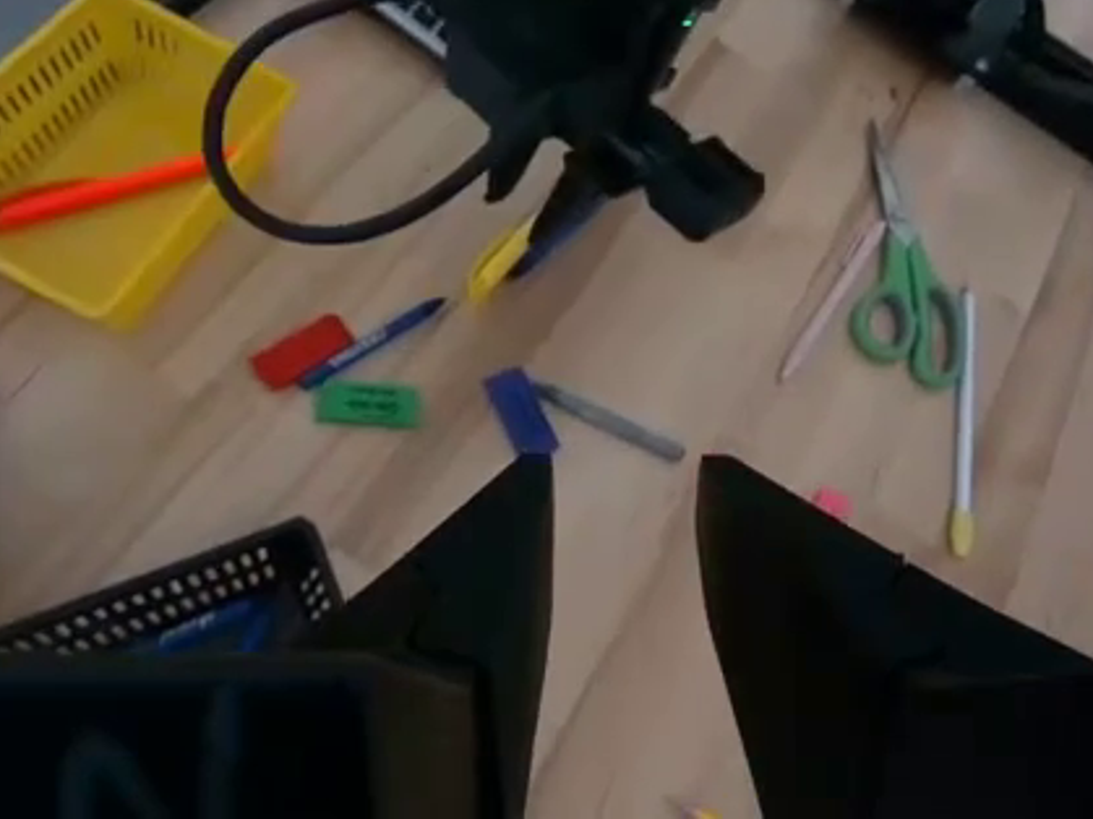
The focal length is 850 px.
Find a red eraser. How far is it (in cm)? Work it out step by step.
Location: (280, 363)
Edges: (258, 379), (343, 323)
Size in pixels = √((343 - 258)² + (379 - 323)²) = 102 px
Physical size ≈ 4.9 cm
Distance from the camera = focal length · physical size / size in pixels = 850 · 4.9 / 102 = 40.8 cm
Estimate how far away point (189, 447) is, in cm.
39.3
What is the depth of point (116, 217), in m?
0.42
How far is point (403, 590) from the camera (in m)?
0.07
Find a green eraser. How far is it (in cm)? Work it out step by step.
Location: (356, 402)
Edges: (316, 400), (420, 408)
Size in pixels = √((420 - 316)² + (408 - 400)²) = 104 px
Physical size ≈ 5.0 cm
Distance from the camera = focal length · physical size / size in pixels = 850 · 5.0 / 104 = 40.9 cm
